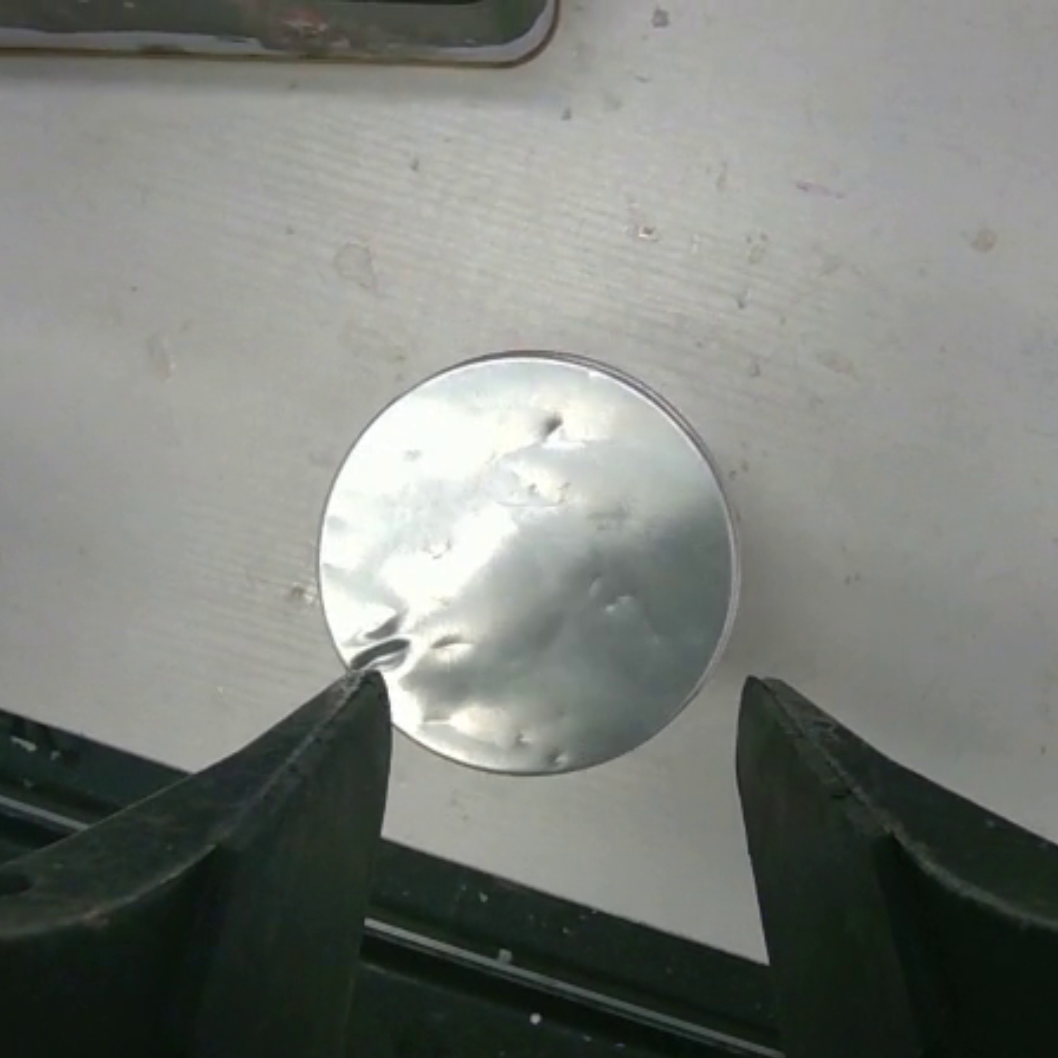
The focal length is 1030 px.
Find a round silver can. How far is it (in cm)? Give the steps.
Pixel: (526, 521)
Edge pixels: (529, 353), (529, 772)
Size in the image = 772 - 353 = 419 px
Real size ≈ 8.1 cm
Distance = focal length * real size / size in the image = 1030 * 8.1 / 419 = 19.9 cm
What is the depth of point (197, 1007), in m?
0.072
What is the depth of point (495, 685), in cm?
20.1
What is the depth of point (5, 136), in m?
0.266
